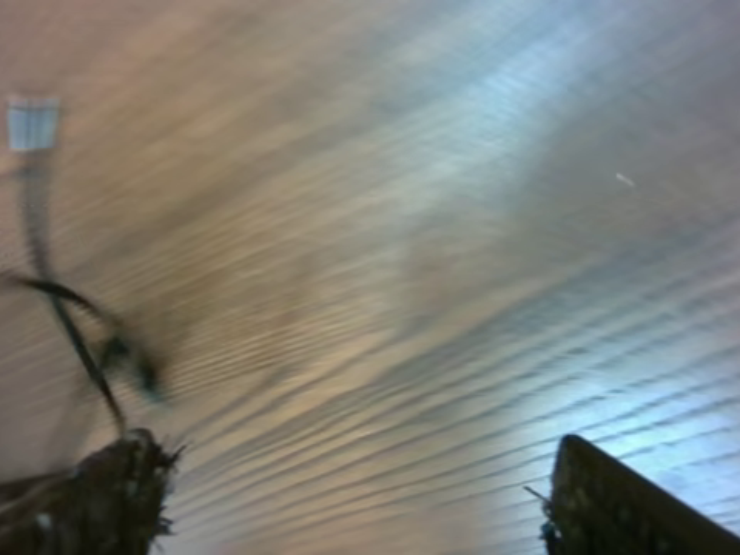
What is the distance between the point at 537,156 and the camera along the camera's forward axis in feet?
0.572

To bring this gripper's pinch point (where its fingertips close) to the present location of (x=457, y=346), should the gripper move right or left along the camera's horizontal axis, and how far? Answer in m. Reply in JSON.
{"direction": "right", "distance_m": 0.036}

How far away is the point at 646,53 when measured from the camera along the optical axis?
0.156 metres

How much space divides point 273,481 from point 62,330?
0.146 meters

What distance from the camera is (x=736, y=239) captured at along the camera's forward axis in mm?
161

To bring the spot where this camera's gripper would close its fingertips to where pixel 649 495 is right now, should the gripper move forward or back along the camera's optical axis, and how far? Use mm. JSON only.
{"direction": "back", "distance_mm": 27}

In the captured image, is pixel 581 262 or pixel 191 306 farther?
pixel 191 306

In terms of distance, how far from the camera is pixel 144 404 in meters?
0.272

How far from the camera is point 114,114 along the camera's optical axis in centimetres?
22.8

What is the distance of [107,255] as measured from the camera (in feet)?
0.828

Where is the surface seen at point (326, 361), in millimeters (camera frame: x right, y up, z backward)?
(-20, -38, -225)

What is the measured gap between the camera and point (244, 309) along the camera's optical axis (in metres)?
0.232

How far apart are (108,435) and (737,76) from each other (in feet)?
1.097

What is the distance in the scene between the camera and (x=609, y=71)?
0.527 ft

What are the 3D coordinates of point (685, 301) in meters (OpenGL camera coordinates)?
(0.108, -0.008, -0.171)

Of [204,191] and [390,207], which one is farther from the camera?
[204,191]

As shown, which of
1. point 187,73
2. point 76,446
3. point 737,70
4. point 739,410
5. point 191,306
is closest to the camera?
point 737,70

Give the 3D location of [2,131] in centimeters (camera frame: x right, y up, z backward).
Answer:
(-19.0, 7.5, -25.5)

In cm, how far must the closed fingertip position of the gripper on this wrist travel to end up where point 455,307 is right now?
11.2

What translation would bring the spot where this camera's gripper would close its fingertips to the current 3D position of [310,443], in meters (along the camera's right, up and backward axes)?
(-0.028, -0.045, -0.145)

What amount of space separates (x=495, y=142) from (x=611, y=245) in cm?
5.4

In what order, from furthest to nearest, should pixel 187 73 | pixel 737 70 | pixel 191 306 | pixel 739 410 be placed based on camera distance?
1. pixel 191 306
2. pixel 187 73
3. pixel 739 410
4. pixel 737 70

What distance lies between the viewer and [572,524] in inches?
3.38

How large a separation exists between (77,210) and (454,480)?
0.224 meters

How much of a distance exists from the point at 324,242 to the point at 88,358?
16.5cm

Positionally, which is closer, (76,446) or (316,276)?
(316,276)

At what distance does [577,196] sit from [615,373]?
2.64 inches
